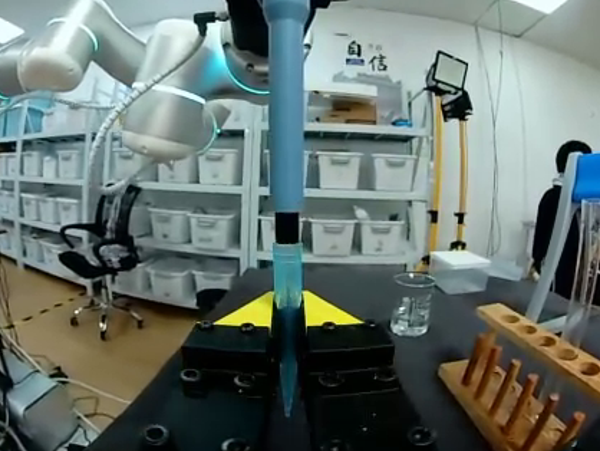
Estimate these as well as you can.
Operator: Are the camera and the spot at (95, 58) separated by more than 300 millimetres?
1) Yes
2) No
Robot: 1)
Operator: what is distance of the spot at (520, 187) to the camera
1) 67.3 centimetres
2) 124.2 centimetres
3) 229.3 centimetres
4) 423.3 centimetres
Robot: 3)
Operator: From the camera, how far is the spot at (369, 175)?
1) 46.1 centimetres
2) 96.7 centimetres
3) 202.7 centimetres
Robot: 3)
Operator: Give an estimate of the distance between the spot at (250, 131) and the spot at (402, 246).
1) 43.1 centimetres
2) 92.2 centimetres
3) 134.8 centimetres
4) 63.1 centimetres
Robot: 3)
